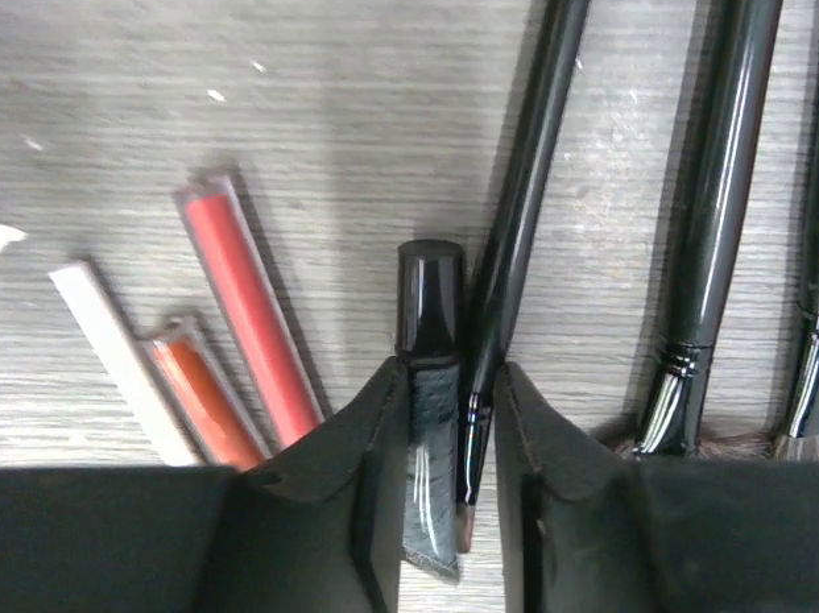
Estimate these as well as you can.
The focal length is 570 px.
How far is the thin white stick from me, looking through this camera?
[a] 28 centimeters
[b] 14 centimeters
[b] 14 centimeters

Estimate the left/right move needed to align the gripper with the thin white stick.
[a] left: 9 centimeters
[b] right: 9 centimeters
[a] left: 9 centimeters

